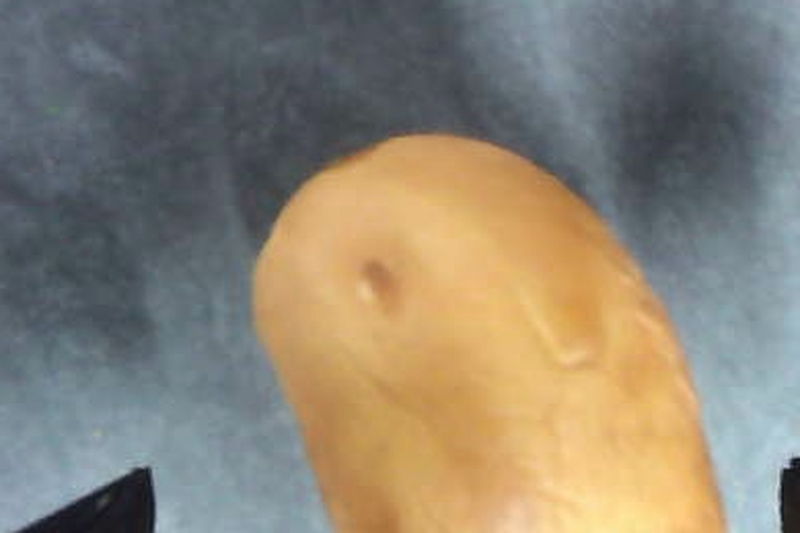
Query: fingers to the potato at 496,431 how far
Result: approx 21 millimetres
